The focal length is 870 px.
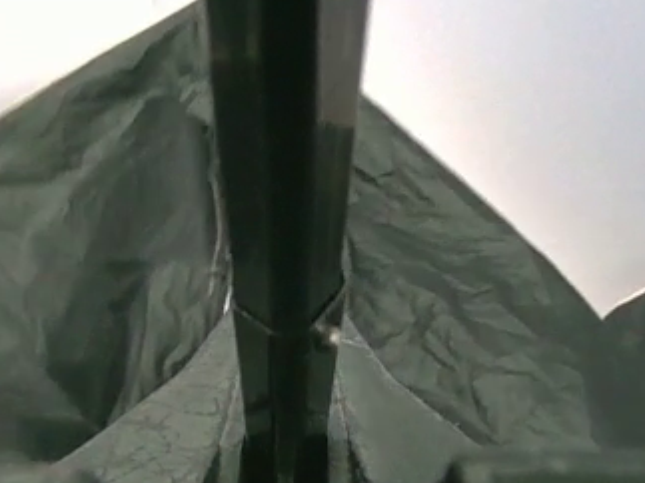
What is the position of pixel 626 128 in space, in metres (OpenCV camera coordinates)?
(0.189, -0.070, 0.541)

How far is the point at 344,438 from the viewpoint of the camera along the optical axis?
0.090 metres

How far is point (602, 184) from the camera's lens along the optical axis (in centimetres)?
57.6

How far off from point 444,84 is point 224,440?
0.579 m

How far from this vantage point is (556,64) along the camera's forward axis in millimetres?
556

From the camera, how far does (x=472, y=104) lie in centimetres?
63.1

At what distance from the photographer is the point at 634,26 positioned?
502mm

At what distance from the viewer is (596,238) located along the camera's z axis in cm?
60.2

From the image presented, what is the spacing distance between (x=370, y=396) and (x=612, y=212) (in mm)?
518

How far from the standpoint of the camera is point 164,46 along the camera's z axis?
0.764 m

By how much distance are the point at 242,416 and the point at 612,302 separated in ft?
1.869

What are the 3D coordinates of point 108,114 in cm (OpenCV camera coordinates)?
(-19.0, -11.3, 76.4)

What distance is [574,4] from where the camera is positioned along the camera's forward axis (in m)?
0.523

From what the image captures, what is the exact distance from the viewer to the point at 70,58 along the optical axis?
878 millimetres

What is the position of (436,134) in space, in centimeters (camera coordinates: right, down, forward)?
(8.8, -8.3, 67.4)
